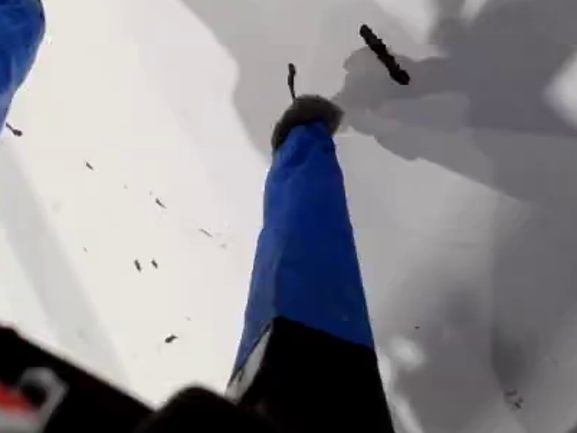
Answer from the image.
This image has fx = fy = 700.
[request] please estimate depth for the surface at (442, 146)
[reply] Somewhere near 149 millimetres.
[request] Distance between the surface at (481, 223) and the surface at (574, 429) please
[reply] ~52 millimetres
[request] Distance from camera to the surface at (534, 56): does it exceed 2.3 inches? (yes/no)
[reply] Yes.
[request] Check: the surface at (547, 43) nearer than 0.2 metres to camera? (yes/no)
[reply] Yes.
